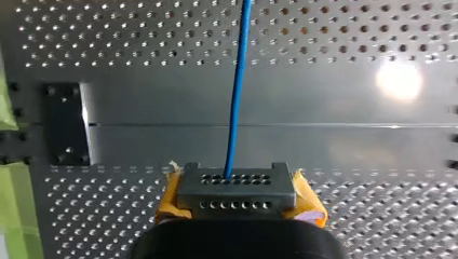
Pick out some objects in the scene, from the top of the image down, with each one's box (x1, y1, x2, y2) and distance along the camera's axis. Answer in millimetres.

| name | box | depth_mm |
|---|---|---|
| green tape | [0, 52, 18, 131] | 391 |
| black metal bracket | [42, 83, 91, 166] | 383 |
| green tape | [0, 163, 43, 259] | 424 |

